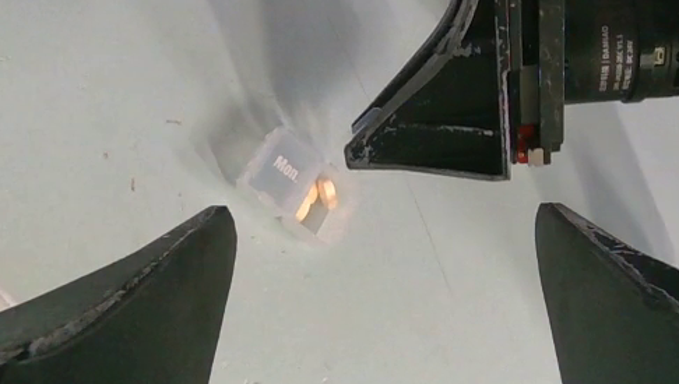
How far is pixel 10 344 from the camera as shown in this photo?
0.239 feet

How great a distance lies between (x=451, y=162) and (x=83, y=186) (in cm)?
16.5

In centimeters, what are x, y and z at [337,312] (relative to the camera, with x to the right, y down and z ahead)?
(0.0, 6.3, 32.3)

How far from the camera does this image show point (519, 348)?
0.388 m

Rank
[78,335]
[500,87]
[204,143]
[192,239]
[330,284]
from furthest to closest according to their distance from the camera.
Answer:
1. [330,284]
2. [204,143]
3. [500,87]
4. [192,239]
5. [78,335]

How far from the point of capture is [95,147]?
0.277 meters

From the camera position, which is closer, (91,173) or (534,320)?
(91,173)

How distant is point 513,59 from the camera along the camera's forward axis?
0.242 m

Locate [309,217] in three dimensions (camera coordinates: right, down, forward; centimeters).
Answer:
(-1.5, 1.3, 32.6)

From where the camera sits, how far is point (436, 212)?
1.231ft

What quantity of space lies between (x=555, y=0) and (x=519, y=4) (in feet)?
0.048

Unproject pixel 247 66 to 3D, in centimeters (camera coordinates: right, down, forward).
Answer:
(-4.9, -6.8, 32.7)

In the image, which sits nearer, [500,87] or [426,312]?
[500,87]

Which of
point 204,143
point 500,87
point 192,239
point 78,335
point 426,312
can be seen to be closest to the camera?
point 78,335

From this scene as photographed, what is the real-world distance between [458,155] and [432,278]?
0.347 ft

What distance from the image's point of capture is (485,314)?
0.378 metres

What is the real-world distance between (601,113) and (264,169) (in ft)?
1.117

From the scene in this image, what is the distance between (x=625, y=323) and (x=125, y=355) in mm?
76

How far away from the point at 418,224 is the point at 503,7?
16.4cm

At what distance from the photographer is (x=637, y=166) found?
1.689ft

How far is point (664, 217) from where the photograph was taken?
52.0cm

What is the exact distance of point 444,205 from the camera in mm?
381
